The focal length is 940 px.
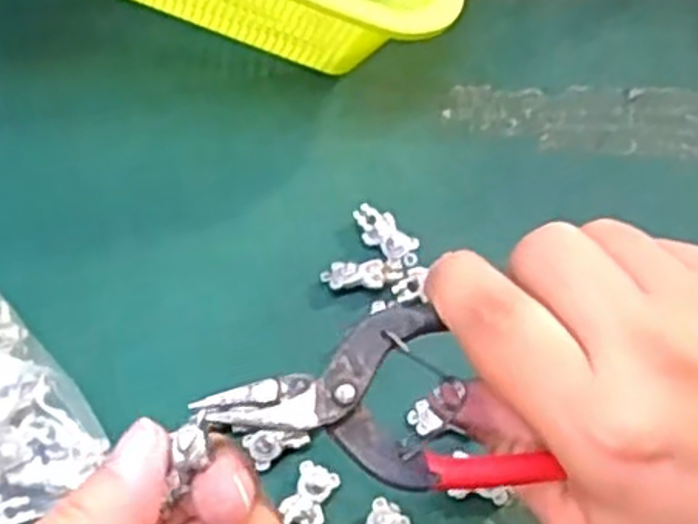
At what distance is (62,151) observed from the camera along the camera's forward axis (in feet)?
1.412

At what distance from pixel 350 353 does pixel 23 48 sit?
32.6 cm

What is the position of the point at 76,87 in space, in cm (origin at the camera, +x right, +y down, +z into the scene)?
(-13.2, -8.5, 45.9)

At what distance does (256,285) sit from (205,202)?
0.163 ft

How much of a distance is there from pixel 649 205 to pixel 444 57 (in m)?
0.124

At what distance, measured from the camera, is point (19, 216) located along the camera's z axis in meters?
0.407

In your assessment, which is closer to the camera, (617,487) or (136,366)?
(617,487)

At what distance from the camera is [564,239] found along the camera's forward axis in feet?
0.773

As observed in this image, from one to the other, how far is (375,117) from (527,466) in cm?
24.1

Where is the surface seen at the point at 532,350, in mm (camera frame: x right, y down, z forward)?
(43, 21, 220)

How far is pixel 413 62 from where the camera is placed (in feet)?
1.474

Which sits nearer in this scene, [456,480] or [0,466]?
[456,480]

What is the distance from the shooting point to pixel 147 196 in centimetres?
41.8

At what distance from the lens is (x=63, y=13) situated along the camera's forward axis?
497 mm

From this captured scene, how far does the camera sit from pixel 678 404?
0.692ft

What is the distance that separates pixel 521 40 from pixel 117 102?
0.647 ft

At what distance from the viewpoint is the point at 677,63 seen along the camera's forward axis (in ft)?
1.454

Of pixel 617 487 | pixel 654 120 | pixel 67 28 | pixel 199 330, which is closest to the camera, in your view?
pixel 617 487

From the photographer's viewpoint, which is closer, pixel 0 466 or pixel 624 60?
pixel 0 466

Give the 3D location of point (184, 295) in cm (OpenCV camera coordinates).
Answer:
(-6.8, 1.4, 39.2)

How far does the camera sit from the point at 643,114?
0.428m

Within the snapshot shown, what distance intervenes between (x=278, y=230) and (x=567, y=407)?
214mm

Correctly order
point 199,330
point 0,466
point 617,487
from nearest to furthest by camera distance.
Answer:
point 617,487
point 0,466
point 199,330
